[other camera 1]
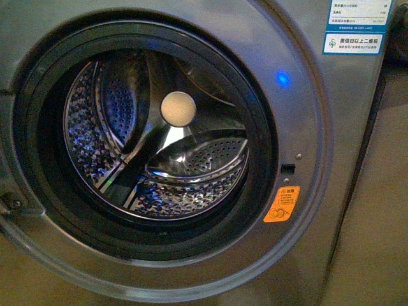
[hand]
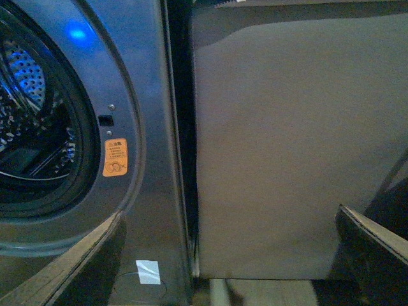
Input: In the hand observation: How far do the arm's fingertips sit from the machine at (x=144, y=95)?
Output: Approximately 243 millimeters
